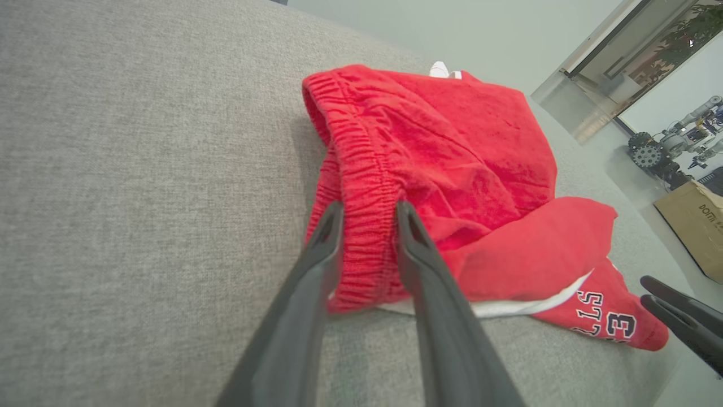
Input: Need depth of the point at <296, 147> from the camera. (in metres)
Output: 0.161 metres
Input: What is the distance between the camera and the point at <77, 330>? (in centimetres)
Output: 8.1 centimetres
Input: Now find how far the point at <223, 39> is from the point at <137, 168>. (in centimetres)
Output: 12.8 centimetres
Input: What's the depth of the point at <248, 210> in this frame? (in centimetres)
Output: 12.7 centimetres
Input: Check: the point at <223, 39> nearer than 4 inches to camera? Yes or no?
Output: no
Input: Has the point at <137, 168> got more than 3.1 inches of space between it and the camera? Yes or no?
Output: yes
